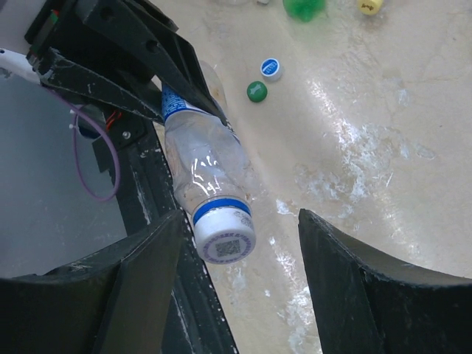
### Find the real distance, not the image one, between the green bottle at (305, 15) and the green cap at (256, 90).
131 millimetres

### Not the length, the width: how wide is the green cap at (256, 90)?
29 millimetres

